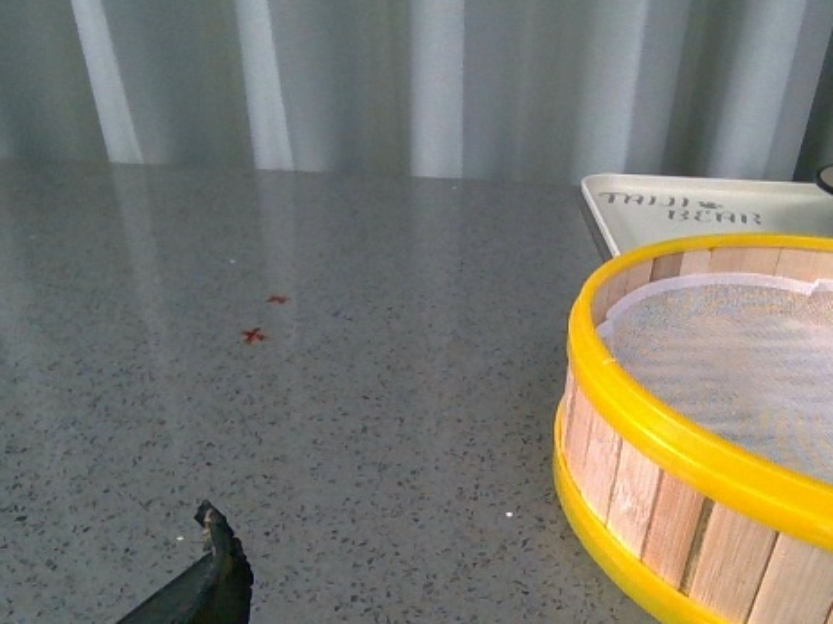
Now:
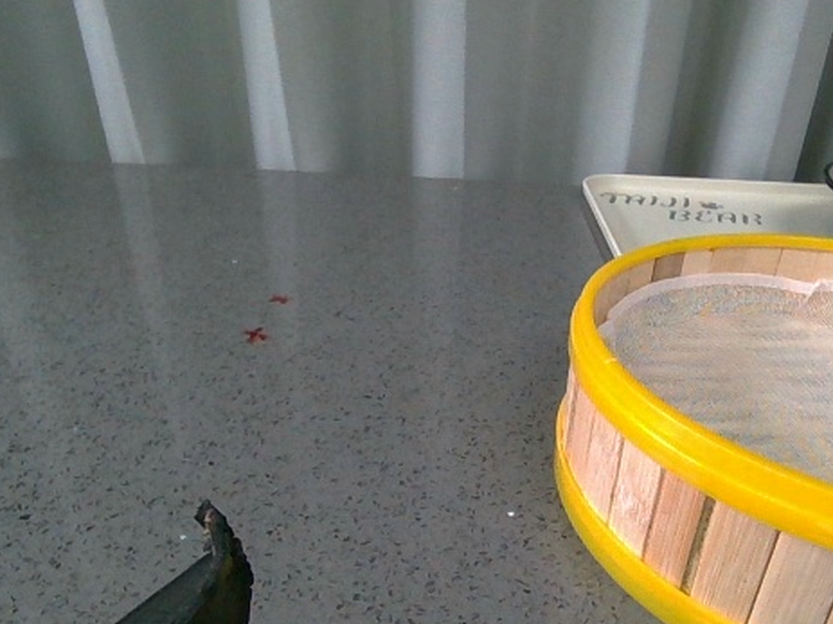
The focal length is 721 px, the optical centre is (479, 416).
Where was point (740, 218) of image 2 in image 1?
[739, 217]
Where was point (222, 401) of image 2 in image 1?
[219, 402]
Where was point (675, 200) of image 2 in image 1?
[674, 200]
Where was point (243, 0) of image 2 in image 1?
[241, 0]
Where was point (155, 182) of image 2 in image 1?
[153, 182]
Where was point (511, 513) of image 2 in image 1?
[510, 514]
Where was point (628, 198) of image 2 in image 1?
[627, 198]
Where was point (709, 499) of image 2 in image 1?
[708, 499]
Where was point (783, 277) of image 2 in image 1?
[782, 277]
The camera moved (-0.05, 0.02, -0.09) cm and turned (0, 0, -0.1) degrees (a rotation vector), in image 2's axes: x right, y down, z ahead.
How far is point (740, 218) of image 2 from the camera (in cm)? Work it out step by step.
In image 1: (739, 217)
Lens distortion: small
Without the rotation = (739, 217) rotated by (0, 0, 0.1) degrees = (739, 217)
Disparity in x = 739 − 740 = -1 px, too small to triangulate
Depth ≈ 60.3 cm
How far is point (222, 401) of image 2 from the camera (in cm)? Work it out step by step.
In image 1: (219, 402)
Lens distortion: small
Without the rotation = (219, 402) rotated by (0, 0, 0.1) degrees = (219, 402)
Disparity in x = 219 − 222 = -3 px, too small to triangulate
Depth ≈ 32.3 cm
